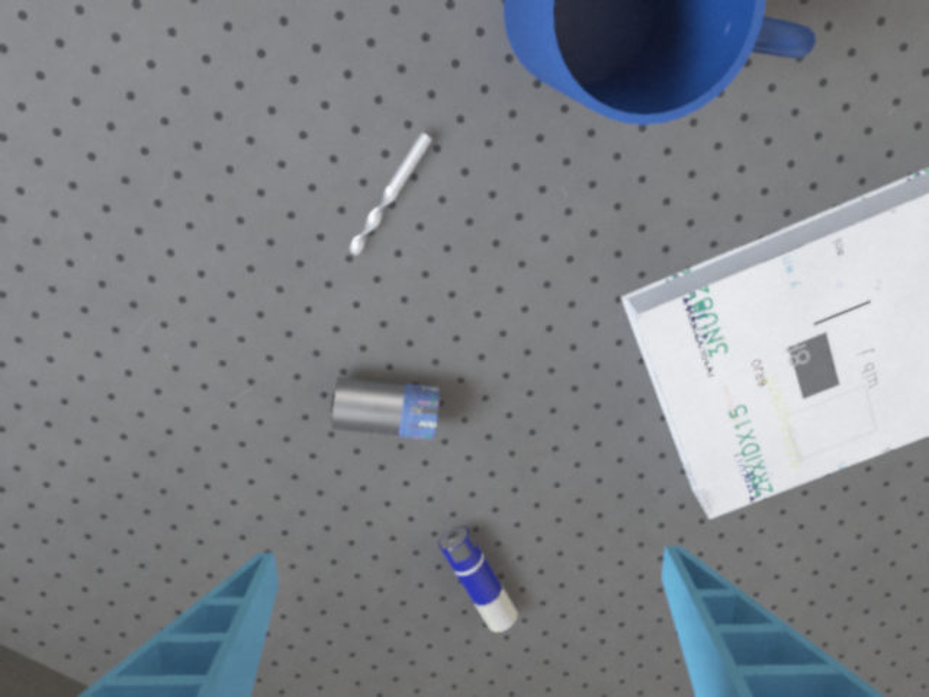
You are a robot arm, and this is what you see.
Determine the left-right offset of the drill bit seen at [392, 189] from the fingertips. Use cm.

3.2cm left

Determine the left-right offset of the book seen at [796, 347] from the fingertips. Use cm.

15.7cm right

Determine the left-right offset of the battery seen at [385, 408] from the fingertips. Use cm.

3.8cm left

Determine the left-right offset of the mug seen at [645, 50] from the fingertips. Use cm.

7.5cm right

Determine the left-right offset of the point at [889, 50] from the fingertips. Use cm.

18.7cm right

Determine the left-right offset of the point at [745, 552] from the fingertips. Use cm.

16.3cm right

